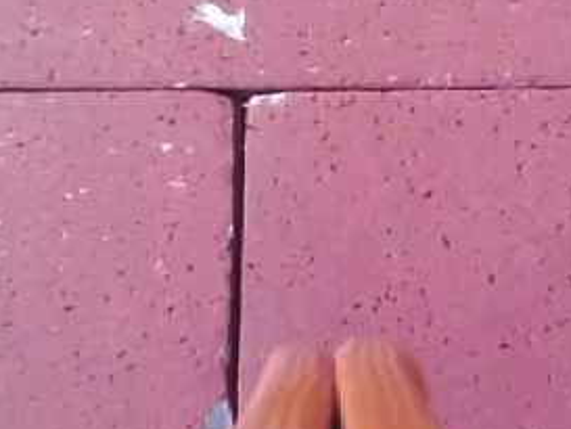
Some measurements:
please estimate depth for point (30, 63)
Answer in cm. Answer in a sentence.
Point (30, 63) sits about 30.6 cm away.
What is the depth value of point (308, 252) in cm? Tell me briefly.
Close to 28.2 cm.
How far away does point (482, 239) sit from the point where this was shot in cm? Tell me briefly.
27.1 cm.
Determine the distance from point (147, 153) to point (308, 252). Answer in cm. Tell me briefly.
Somewhere around 5.5 cm.
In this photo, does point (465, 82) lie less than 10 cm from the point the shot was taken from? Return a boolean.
False
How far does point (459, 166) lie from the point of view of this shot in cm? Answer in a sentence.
It's roughly 27.4 cm from the lens.
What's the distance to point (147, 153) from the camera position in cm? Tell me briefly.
Approximately 29.5 cm.
